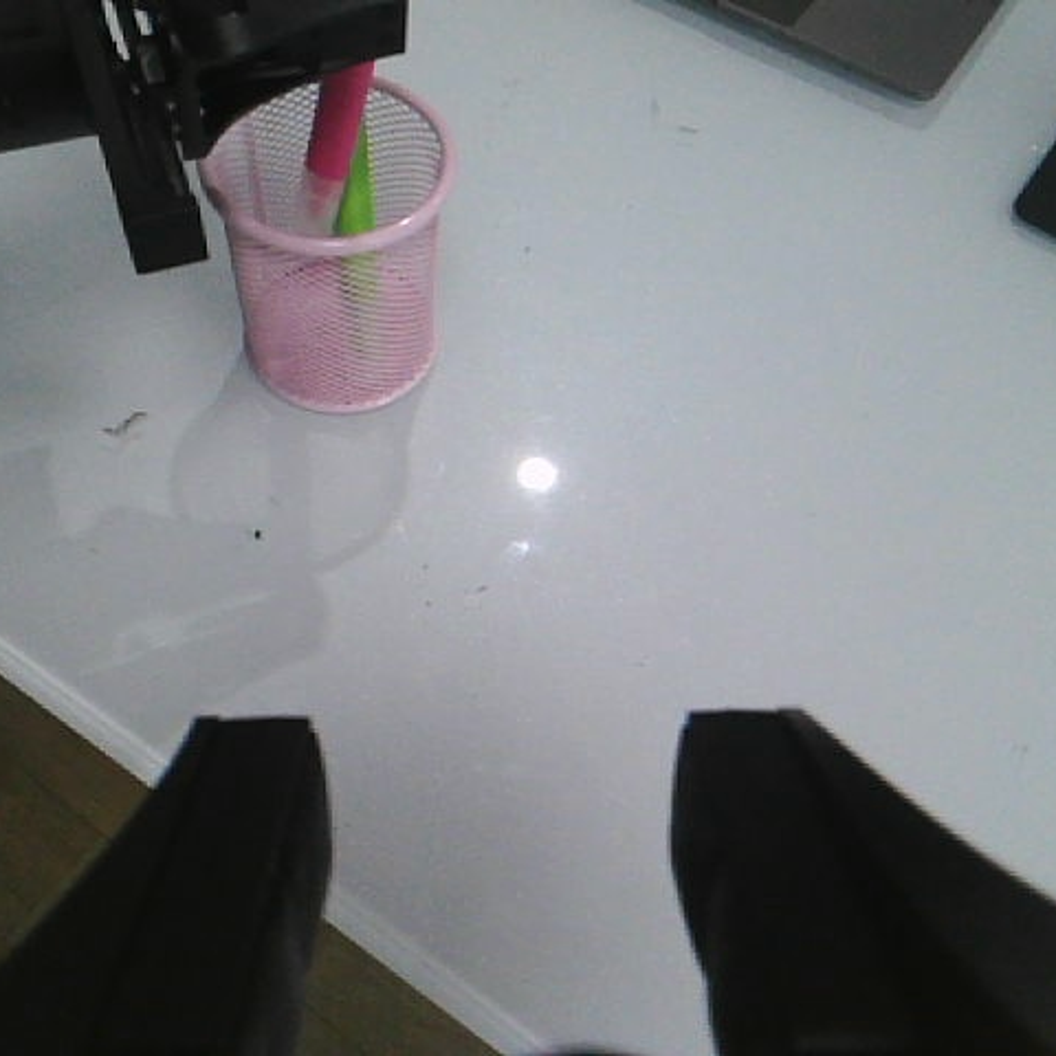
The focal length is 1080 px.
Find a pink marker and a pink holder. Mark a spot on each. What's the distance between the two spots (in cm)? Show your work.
Pink marker: at (342, 89), depth ~ 34.1 cm
Pink holder: at (337, 309), depth ~ 38.7 cm
Gap across the image ~ 6.1 cm
Depth gap = 38.7 - 34.1 = 4.6 cm
Distance = sqrt(gap across the image**2 + depth gap**2) = sqrt(6.1**2 + 4.6**2) = 7.6 cm
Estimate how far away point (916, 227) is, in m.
0.518
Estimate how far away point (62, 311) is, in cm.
46.4
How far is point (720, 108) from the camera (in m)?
0.553
